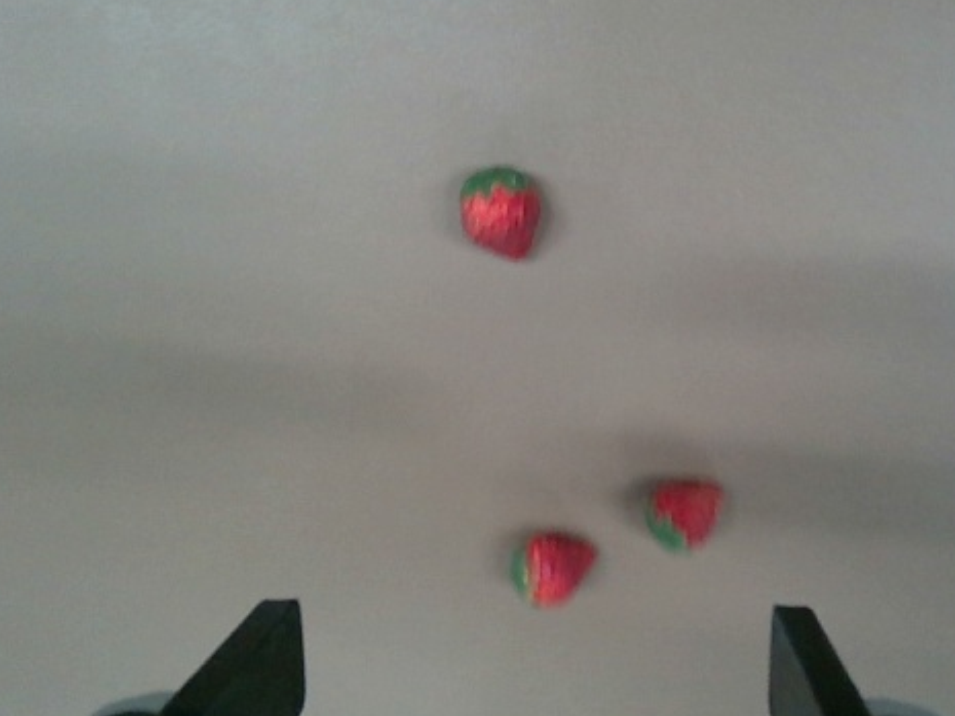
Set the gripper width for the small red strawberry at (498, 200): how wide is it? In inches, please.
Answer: 1.2 inches
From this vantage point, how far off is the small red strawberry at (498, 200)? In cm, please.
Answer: Depth: 31.2 centimetres.
